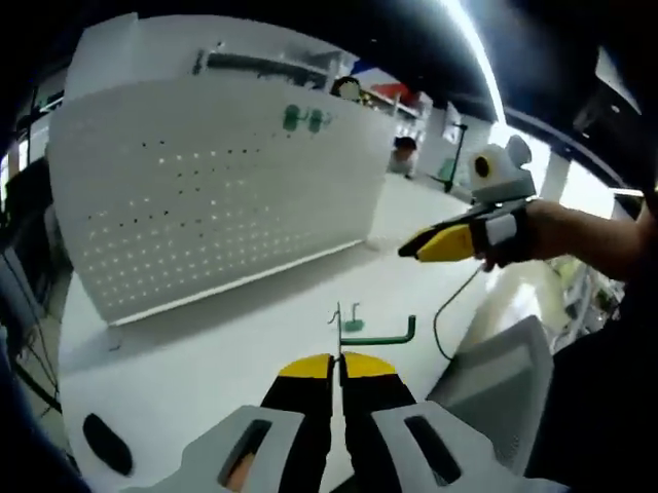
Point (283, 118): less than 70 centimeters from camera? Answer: Yes
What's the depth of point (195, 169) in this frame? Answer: Approx. 24.9 centimeters
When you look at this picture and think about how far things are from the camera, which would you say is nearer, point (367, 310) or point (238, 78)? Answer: Point (238, 78)
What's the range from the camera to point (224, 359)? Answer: Approx. 26.8 centimeters
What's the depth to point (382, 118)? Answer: Approx. 44.7 centimeters
